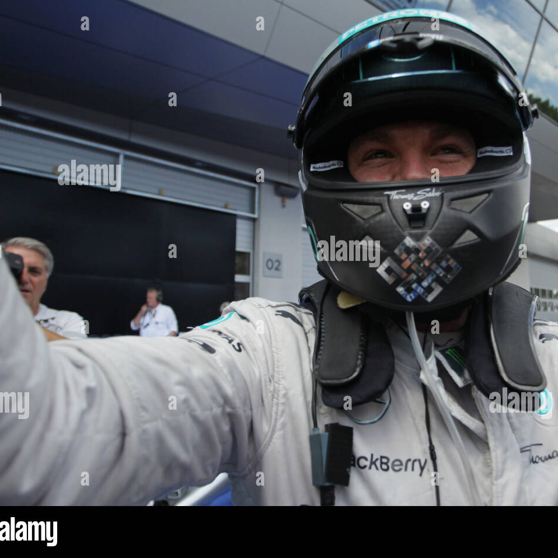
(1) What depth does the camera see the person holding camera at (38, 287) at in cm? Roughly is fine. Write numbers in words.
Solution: two hundred centimetres
